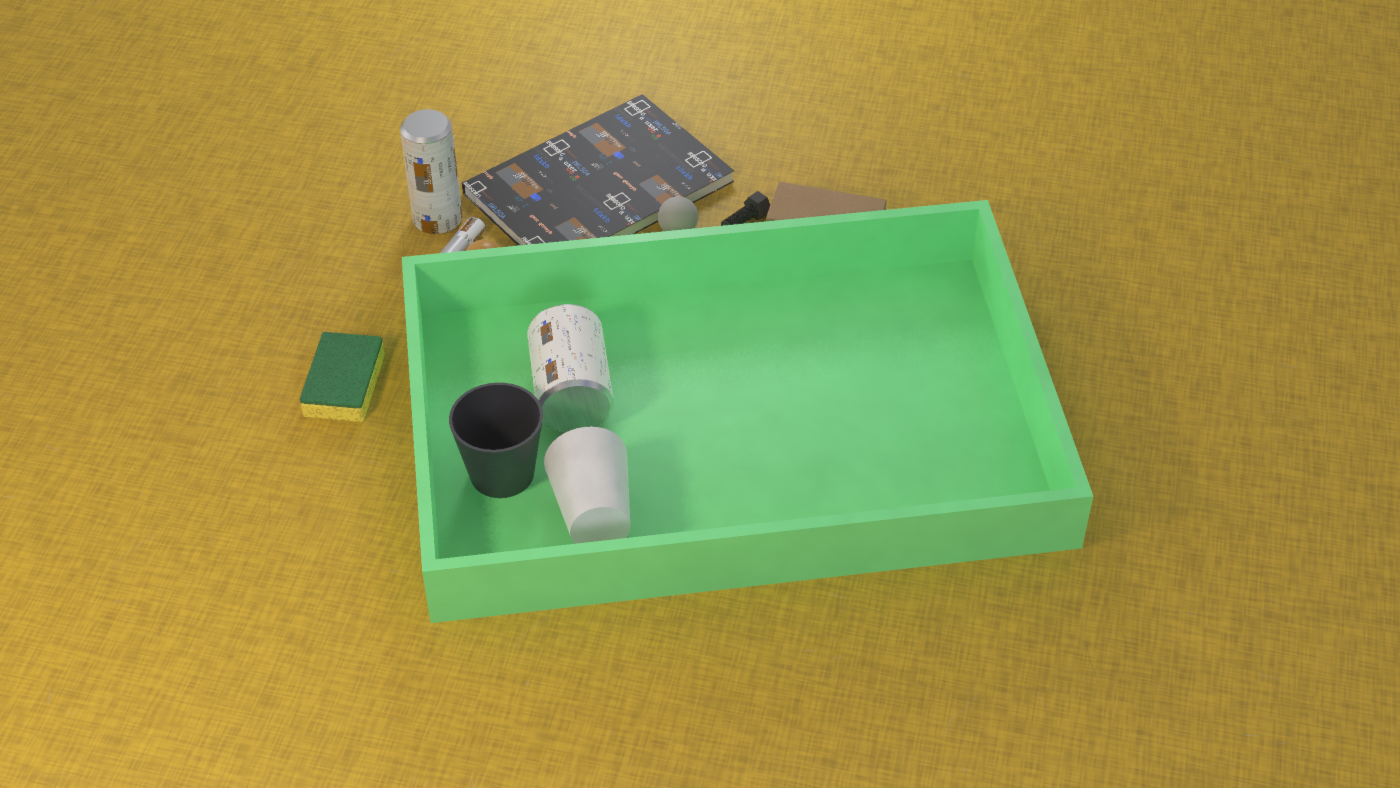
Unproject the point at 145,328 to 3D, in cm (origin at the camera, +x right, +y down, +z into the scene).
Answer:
(-56.4, -6.7, 207.8)

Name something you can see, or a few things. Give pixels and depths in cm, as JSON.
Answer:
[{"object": "cup", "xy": [496, 429], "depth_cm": 194.3}, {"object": "can", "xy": [570, 367], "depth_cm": 193.5}]

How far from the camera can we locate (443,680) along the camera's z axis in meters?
1.79

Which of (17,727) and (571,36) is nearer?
(17,727)

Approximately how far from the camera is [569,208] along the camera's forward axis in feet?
7.14

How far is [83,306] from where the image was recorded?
2.10 m

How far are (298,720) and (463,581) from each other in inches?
7.24

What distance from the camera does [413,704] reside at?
5.804ft

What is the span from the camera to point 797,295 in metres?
2.11

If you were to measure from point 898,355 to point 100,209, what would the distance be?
2.864 ft

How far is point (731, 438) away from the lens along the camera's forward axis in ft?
6.47

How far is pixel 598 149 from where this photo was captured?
2242 millimetres

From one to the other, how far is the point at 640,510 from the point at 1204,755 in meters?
0.55

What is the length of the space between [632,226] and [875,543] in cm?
50.9

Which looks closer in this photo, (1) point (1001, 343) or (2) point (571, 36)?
(1) point (1001, 343)

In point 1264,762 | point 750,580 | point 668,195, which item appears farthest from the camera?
point 668,195

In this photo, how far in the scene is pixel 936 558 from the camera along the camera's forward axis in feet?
6.12

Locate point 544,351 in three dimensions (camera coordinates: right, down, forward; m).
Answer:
(-0.149, -0.041, 1.961)
